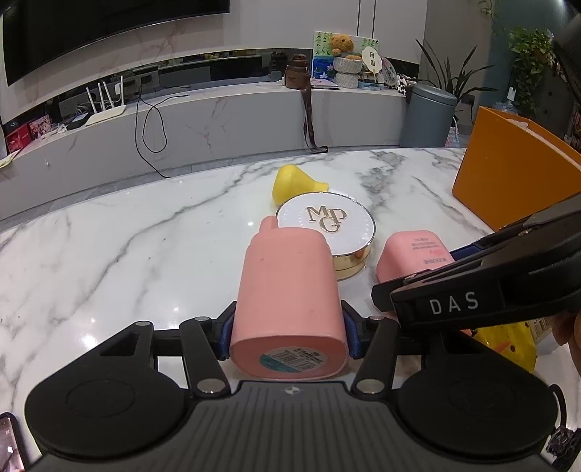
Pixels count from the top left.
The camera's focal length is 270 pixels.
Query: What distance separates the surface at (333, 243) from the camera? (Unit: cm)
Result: The depth is 17.7 cm.
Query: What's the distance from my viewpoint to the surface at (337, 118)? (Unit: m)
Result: Close to 1.205 m.
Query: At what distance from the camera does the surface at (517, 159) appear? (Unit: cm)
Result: It's about 18.9 cm away.
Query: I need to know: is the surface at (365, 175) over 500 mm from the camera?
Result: nope
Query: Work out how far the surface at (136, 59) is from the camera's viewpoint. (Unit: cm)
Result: Estimated at 91.6 cm.
